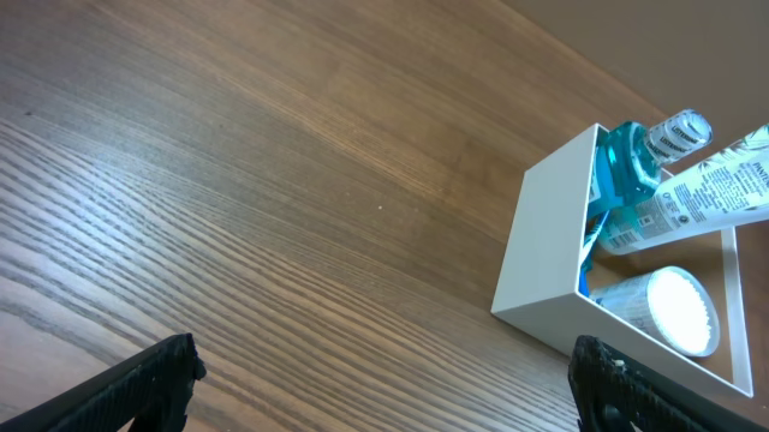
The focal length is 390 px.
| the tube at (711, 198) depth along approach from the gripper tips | 23.3 centimetres. |
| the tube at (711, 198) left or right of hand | Right. |
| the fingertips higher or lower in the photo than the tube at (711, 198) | Lower. |
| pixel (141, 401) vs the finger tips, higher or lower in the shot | Lower. |
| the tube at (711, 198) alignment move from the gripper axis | Right by 27.9 centimetres / down by 5.9 centimetres. |
